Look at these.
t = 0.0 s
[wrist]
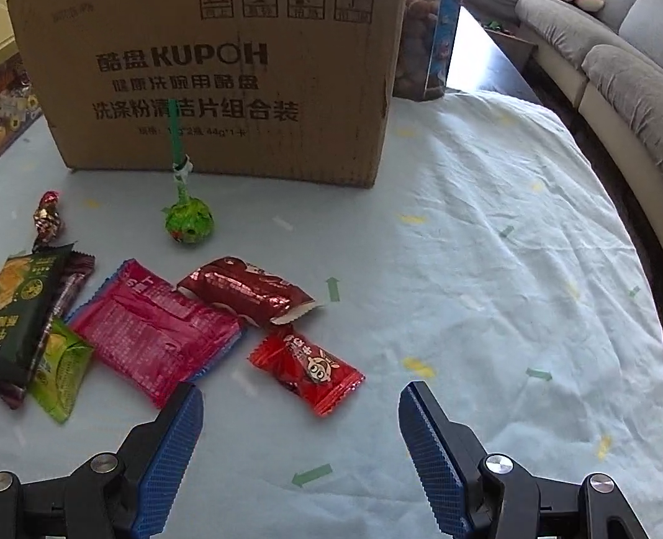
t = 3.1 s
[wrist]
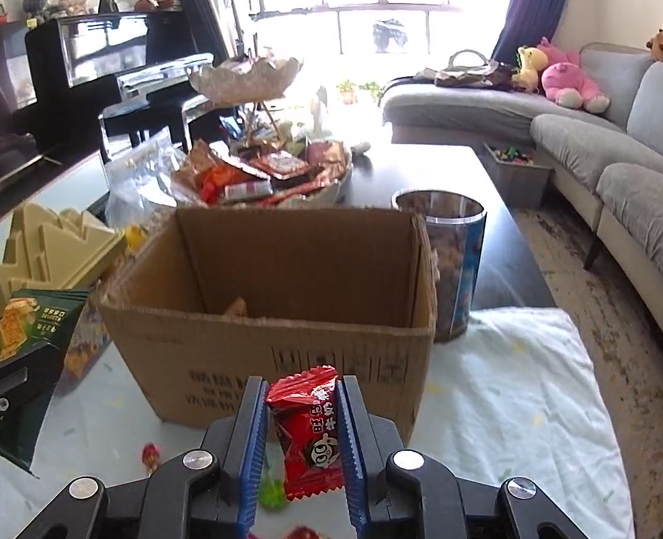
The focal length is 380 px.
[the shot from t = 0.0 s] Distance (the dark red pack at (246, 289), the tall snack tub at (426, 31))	26.4 centimetres
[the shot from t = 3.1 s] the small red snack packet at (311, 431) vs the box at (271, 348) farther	The box
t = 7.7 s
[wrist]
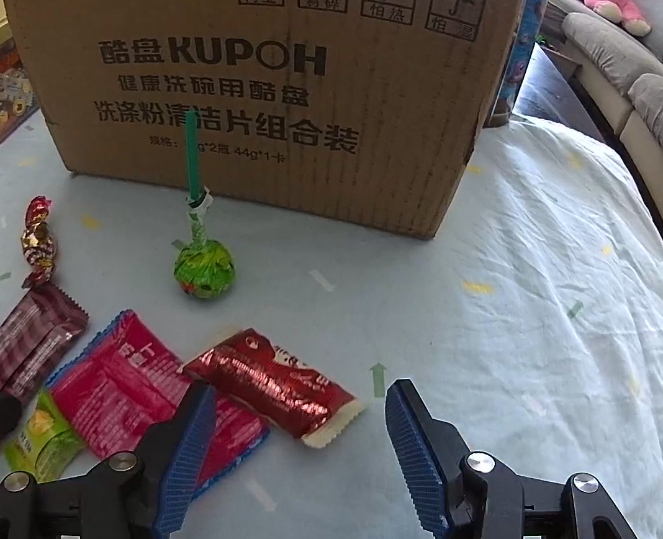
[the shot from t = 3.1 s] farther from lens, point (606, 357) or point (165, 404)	Point (606, 357)
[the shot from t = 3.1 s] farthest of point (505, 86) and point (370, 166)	Point (505, 86)
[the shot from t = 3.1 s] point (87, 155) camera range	140.6 centimetres
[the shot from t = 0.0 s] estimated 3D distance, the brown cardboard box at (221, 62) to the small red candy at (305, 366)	15.4 centimetres
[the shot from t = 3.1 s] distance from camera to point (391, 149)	95.7 centimetres
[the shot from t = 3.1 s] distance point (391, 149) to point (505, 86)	144.6 centimetres
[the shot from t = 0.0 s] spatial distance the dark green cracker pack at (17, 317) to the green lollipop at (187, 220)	10.4 centimetres
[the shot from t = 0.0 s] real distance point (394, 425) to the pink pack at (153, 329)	11.0 centimetres
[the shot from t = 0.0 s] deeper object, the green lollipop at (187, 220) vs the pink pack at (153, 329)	The green lollipop
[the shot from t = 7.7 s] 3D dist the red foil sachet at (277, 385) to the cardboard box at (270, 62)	11.6 centimetres
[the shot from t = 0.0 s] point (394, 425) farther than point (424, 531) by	2.8 centimetres
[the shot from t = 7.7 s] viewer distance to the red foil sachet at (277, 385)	12.2 centimetres
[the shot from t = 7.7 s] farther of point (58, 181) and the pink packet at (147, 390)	Point (58, 181)
